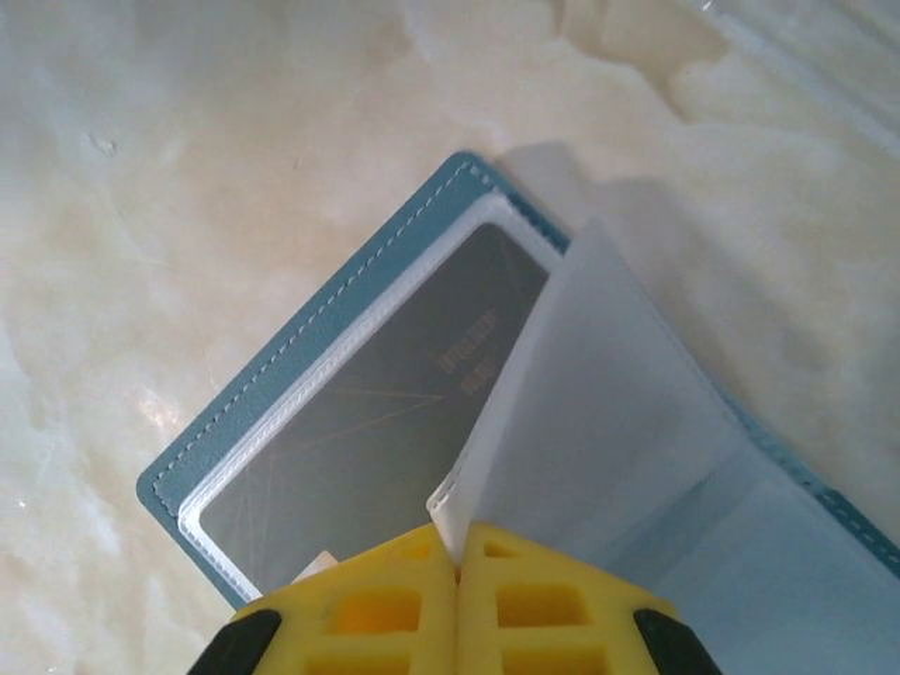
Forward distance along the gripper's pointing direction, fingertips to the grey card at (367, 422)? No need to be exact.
around 3 cm
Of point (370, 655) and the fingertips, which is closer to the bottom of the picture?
point (370, 655)
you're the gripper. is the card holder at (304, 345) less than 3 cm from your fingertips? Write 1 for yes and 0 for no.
0
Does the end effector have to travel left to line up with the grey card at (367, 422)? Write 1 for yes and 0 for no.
1
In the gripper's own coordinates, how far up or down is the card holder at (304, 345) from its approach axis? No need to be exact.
2 cm up
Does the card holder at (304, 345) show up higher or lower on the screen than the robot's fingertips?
higher
